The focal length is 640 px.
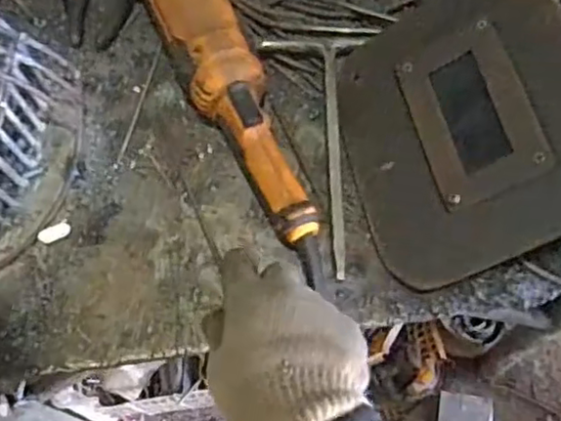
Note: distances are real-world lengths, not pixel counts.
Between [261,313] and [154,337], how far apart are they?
0.11 m

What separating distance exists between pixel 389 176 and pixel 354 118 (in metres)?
0.06

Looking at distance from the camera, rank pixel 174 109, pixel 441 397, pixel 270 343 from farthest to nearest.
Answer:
pixel 441 397
pixel 174 109
pixel 270 343

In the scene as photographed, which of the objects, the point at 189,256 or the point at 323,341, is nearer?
the point at 323,341

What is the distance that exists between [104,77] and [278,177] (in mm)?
201

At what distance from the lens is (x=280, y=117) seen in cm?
54.1

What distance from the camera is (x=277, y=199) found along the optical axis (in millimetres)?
476

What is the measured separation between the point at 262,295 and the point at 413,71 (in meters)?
0.22

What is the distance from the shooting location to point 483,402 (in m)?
1.16

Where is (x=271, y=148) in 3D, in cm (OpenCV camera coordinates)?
(-0.7, -4.7, 49.0)

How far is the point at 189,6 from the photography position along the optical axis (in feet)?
1.72

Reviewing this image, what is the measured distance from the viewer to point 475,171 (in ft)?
1.48

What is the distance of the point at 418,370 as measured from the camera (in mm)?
1204

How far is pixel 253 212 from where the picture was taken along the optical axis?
0.51 m

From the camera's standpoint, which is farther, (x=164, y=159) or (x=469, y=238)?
(x=164, y=159)

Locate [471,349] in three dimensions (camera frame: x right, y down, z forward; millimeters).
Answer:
(355, 258, 1177)

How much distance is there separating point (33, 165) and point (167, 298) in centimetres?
16.6

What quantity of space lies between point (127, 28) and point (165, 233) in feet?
0.69

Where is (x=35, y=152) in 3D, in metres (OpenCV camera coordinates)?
(-0.204, -0.048, 0.540)

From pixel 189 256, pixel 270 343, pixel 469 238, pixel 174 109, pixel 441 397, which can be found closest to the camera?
pixel 270 343

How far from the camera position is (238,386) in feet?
1.23

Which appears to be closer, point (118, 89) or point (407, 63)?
point (407, 63)

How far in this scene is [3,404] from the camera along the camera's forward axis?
822 mm
